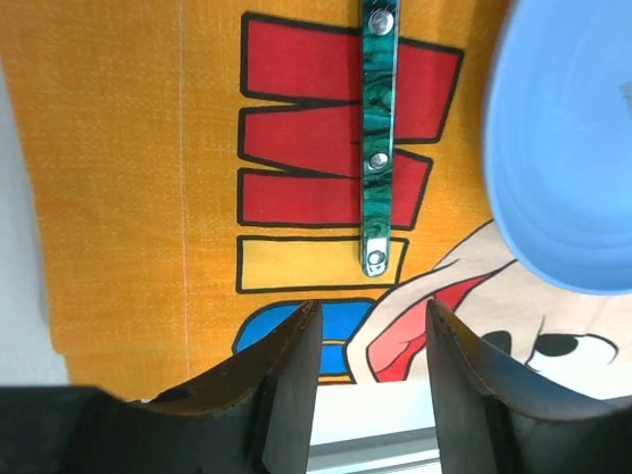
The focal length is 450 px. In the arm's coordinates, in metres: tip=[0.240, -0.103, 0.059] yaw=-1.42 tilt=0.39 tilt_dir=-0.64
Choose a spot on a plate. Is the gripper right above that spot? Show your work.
Plate: pixel (607, 105)
Spot straight below the gripper: (342, 239)
Offset right in the picture ≈ 0.110 m
Offset up in the picture ≈ 0.048 m
Picture right, in the arm's axes = (cos(yaw), sin(yaw)) = (cos(-1.42), sin(-1.42)) = (0.150, -0.989)
Picture up, in the arm's axes = (-sin(yaw), cos(yaw)) = (0.989, 0.150)
Move = offset right × picture right + offset up × picture up = 0.110 × (0.150, -0.989) + 0.048 × (0.989, 0.150) = (0.064, -0.102) m
Goal = tip + move = (0.240, -0.103) + (0.064, -0.102) = (0.304, -0.205) m
Distance to move = √(0.064² + (-0.102)²) = 0.120 m
Lined up (within 0.02 m)? 0.120 ≥ 0.02, so no
